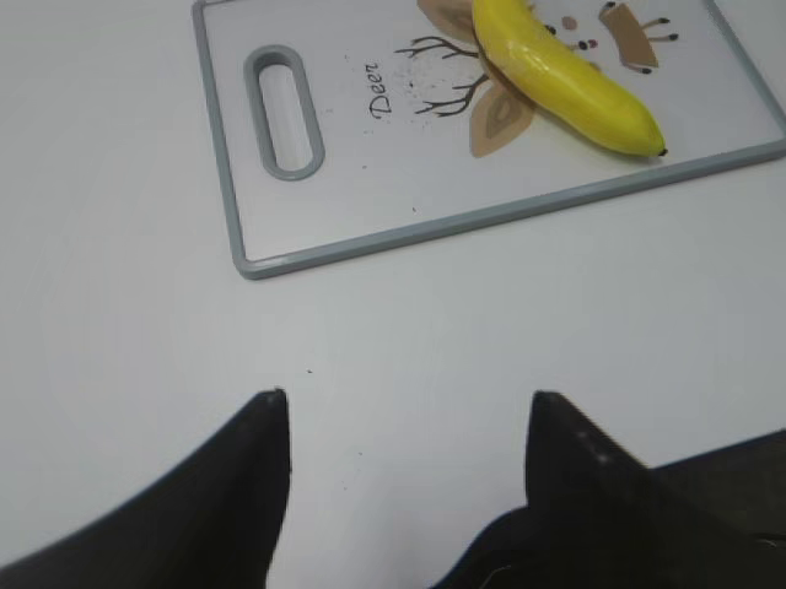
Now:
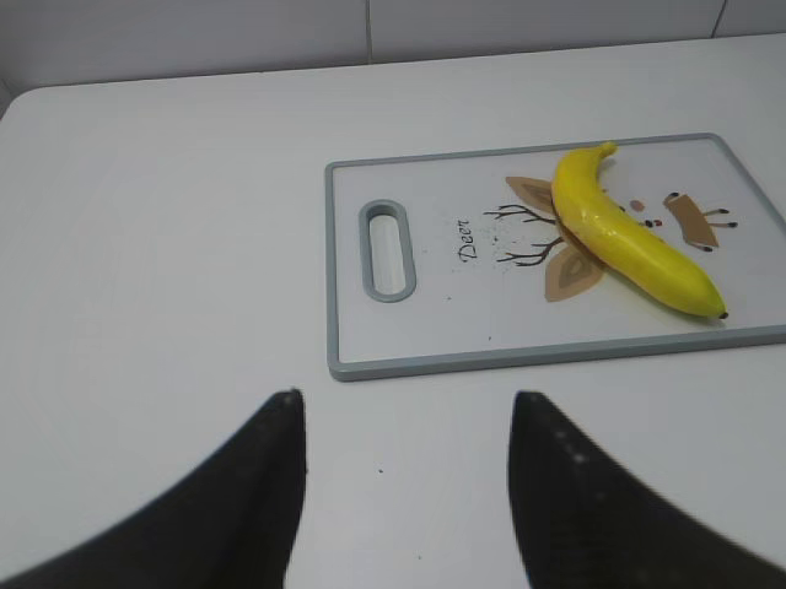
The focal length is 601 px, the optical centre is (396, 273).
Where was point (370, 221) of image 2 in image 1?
[259, 75]
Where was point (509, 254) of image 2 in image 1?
[427, 103]
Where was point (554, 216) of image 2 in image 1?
[476, 47]
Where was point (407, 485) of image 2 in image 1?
[340, 386]
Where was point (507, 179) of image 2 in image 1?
[420, 3]
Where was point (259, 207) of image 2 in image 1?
[118, 70]
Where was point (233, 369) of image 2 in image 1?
[125, 283]
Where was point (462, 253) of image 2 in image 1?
[374, 107]
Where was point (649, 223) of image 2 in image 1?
[583, 45]
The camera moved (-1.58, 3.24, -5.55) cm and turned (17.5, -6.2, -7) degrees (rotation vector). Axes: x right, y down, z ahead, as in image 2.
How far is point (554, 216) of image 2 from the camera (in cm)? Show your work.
Same point in image 1: (476, 47)
Lens distortion: small
Without the rotation = (476, 47) rotated by (-17.5, 6.2, 7) degrees = (552, 252)
Disparity in y = 252 - 216 = 36 px
Pixels from centre = 252 - 273 = -21 px
Depth = (focal length * move down - pixels from centre * move ahead) / disparity = (601 * 3.24 - (-21) * (-5.55)) / 36 = (1947.24 - 116.55) / 36 = 1830.69 / 36 = 50.9 cm
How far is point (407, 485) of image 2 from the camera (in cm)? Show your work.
Same point in image 1: (340, 386)
Lens distortion: small
Without the rotation = (340, 386) rotated by (-17.5, 6.2, 7) degrees = (376, 588)
Disparity in y = 588 - 485 = 103 px
Pixels from centre = 588 - 273 = 315 px
Depth = (focal length * move down - pixels from centre * move ahead) / disparity = (601 * 3.24 - 315 * (-5.55)) / 103 = (1947.24 - (-1748.25)) / 103 = 3695.49 / 103 = 35.9 cm
